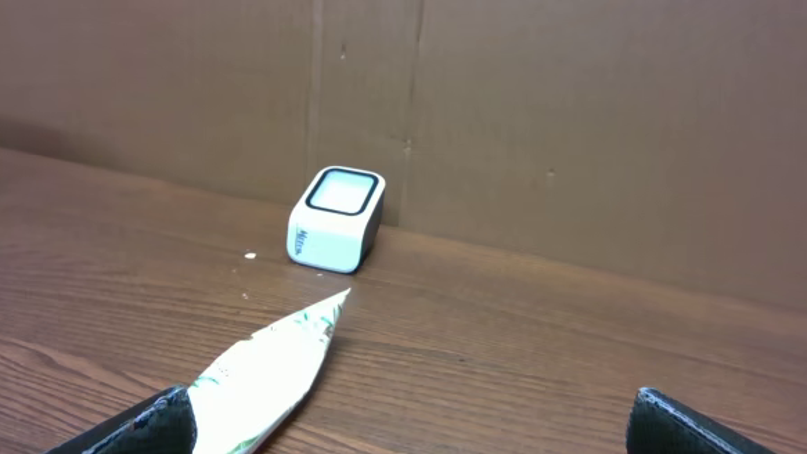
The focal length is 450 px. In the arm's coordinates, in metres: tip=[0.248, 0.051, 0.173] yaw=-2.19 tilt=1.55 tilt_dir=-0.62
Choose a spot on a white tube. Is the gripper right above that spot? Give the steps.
White tube: pixel (248, 392)
Where the gripper would land: below the picture
Offset right in the picture ≈ -0.088 m
Offset up in the picture ≈ 0.149 m
Picture right, in the arm's axes = (cos(yaw), sin(yaw)) = (cos(-2.19), sin(-2.19)) = (-0.580, -0.814)
Picture up, in the arm's axes = (-sin(yaw), cos(yaw)) = (0.814, -0.580)
Move = offset right * picture right + offset up * picture up = -0.088 * (-0.580, -0.814) + 0.149 * (0.814, -0.580) = (0.172, -0.015) m
Goal = tip + move = (0.248, 0.051) + (0.172, -0.015) = (0.420, 0.036) m
Distance to move = sqrt(0.172^2 + (-0.015)^2) = 0.173 m
Lined up (within 0.02 m)? 0.173 >= 0.02, so no
